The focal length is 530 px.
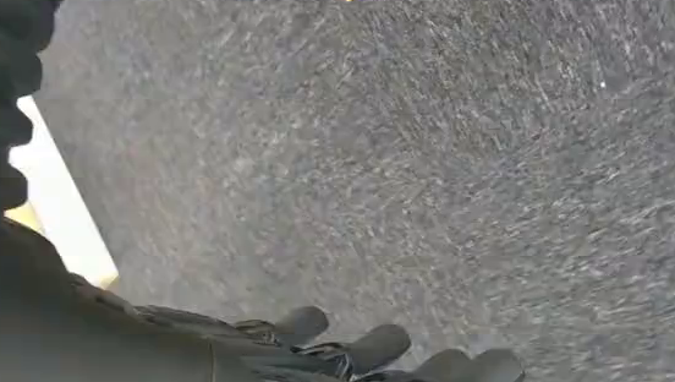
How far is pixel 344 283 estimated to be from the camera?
3.299 feet

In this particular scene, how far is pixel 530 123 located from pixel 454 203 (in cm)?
17.3

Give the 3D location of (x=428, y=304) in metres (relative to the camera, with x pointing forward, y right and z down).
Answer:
(0.875, 0.154, 0.191)

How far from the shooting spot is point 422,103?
792 mm

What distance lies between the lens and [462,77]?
73.6 cm

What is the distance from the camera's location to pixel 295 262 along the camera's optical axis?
108.8 centimetres

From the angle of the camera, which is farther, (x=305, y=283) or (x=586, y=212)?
(x=305, y=283)

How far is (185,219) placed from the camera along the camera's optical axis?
1.33 meters

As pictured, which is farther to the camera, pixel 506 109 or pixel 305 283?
pixel 305 283

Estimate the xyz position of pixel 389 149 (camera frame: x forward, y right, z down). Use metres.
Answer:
(0.854, 0.085, -0.065)

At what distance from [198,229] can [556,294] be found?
0.87 meters

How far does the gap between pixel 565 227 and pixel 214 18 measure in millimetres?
760

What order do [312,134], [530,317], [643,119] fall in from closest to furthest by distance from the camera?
[643,119] < [530,317] < [312,134]

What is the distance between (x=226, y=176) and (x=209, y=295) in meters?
0.35

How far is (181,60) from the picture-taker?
1.17 metres

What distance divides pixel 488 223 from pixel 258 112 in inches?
19.97

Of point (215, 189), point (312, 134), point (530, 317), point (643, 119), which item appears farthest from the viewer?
point (215, 189)

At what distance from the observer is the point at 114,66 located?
1361 millimetres

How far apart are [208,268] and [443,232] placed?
69.4cm

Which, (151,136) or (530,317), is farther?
(151,136)

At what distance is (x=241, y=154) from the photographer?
3.668 ft

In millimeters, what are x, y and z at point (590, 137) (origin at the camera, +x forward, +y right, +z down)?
(639, 315, -67)

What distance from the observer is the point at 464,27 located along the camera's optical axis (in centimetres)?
71.6
